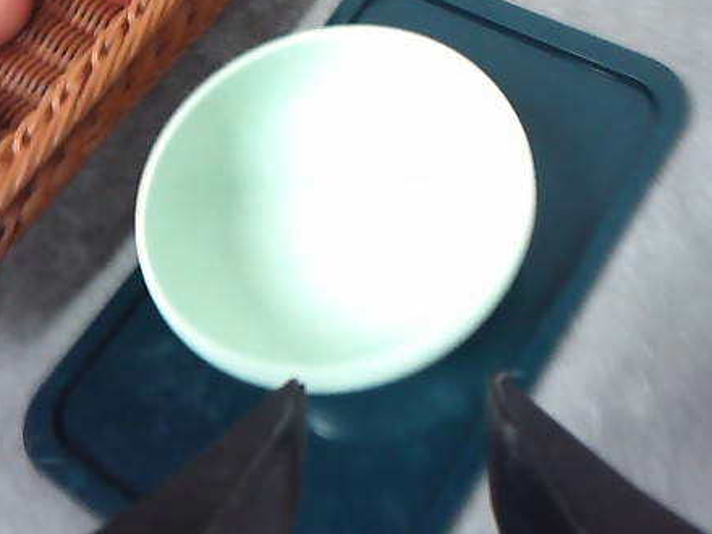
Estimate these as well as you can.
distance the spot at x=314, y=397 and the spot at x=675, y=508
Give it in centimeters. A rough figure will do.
about 13 centimeters
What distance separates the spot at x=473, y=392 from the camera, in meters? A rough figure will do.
about 0.27 meters
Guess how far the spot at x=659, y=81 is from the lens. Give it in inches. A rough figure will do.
about 12 inches
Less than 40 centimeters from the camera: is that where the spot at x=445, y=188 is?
yes
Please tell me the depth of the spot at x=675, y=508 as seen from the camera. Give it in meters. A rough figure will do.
about 0.25 meters
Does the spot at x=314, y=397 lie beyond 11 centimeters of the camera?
yes
